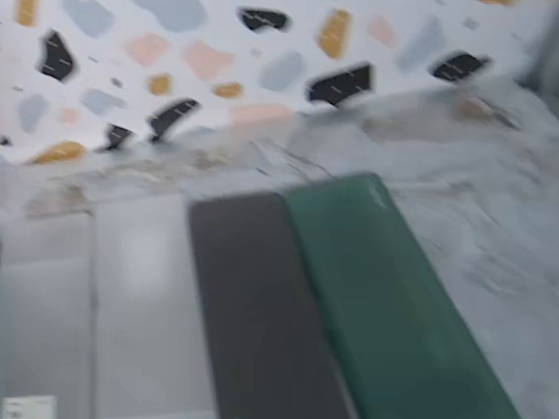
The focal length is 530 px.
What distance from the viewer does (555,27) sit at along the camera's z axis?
1.795 feet

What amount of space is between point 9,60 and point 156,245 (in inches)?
7.99

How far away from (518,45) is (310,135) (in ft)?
0.640

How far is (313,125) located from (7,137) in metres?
0.276

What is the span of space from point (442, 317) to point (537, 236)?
0.400ft

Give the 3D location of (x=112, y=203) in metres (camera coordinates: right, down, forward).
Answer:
(-0.127, -0.006, 0.400)

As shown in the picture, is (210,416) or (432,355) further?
(432,355)

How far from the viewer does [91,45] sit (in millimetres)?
435

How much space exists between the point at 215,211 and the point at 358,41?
0.209 m

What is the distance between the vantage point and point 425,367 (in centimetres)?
32.8

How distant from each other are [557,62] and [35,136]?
439mm

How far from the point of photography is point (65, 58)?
432 millimetres

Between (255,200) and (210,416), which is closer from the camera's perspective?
(210,416)

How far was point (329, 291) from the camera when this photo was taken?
1.165 feet

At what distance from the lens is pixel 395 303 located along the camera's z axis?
1.156 feet

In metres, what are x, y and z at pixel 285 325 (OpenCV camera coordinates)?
(0.002, 0.066, 0.337)

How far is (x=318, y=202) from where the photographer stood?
402 millimetres

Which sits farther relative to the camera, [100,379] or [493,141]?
[493,141]

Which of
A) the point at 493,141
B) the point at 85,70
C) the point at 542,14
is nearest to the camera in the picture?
the point at 85,70

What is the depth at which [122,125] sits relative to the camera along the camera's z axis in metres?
0.492

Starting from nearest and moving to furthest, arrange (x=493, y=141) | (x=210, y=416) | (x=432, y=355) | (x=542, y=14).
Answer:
1. (x=210, y=416)
2. (x=432, y=355)
3. (x=493, y=141)
4. (x=542, y=14)

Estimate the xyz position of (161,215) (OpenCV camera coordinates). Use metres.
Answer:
(-0.086, 0.003, 0.392)

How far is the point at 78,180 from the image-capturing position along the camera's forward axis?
1.464ft
